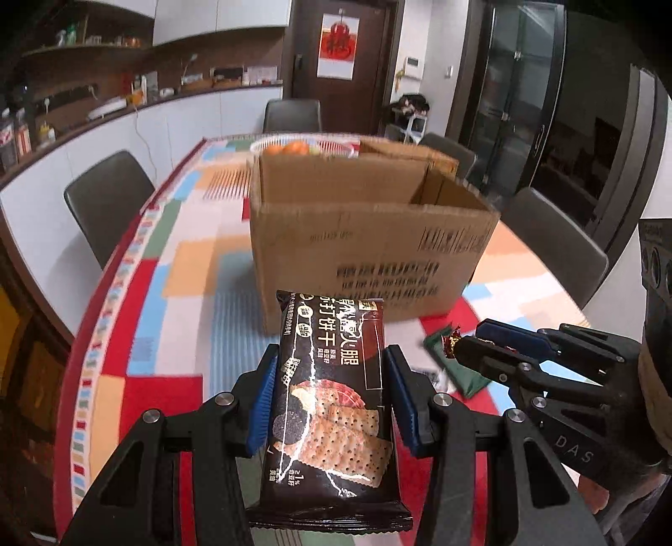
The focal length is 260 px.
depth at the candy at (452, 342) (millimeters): 147
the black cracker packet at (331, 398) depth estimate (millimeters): 96
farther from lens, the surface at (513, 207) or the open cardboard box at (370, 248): surface at (513, 207)
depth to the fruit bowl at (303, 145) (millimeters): 603
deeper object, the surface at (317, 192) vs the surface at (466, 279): surface at (317, 192)
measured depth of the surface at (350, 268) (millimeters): 217
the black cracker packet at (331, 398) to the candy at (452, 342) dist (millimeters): 91
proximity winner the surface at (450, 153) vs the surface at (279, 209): surface at (279, 209)
